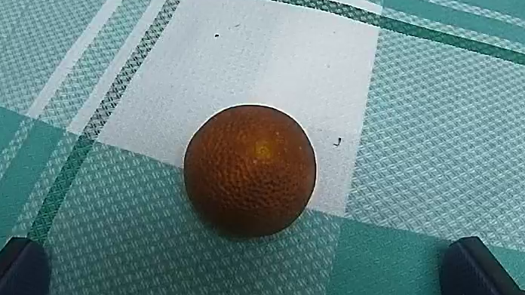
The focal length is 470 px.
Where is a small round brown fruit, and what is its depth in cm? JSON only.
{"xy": [250, 163], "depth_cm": 9.9}
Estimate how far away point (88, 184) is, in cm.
12.2
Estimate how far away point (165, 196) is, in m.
0.12
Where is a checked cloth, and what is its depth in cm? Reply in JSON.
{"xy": [505, 47], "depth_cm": 15.5}
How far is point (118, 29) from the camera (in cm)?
16.1
